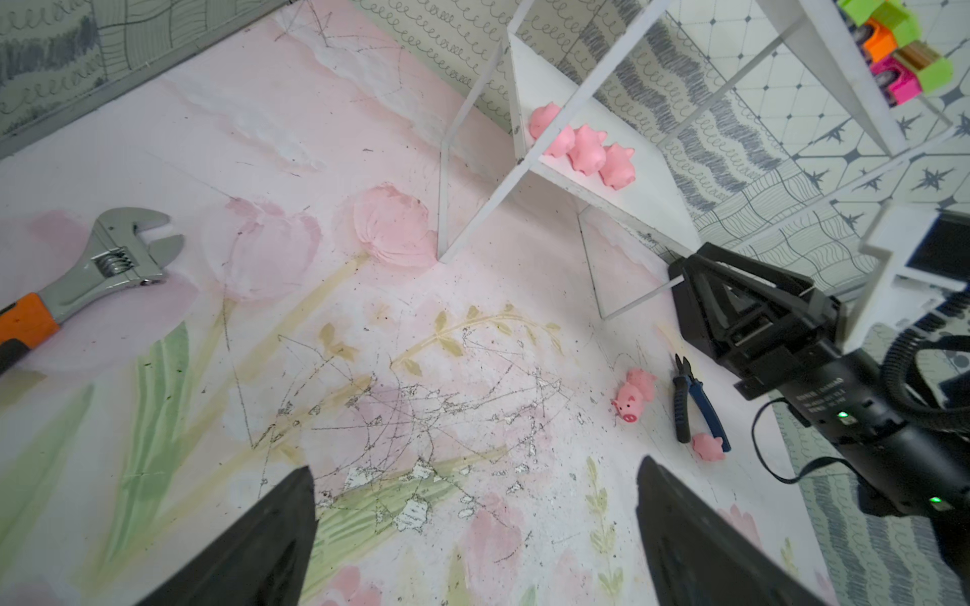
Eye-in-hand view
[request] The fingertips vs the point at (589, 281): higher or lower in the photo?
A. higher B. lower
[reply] B
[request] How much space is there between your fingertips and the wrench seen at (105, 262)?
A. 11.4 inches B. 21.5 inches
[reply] A
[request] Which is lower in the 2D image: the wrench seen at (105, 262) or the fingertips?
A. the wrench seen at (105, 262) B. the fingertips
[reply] B
